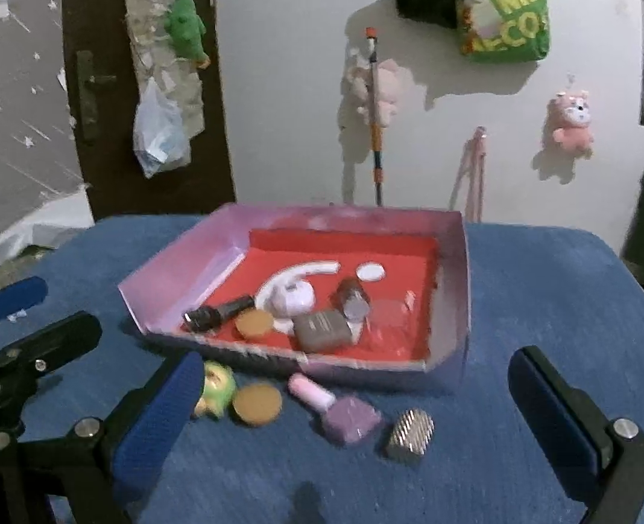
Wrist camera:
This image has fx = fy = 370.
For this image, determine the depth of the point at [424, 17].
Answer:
~39.9 inches
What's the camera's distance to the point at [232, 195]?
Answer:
~65.7 inches
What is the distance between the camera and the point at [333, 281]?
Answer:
~17.1 inches
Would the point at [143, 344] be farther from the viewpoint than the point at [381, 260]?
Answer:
No
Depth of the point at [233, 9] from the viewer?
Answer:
~49.4 inches
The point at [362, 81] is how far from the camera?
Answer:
~47.4 inches
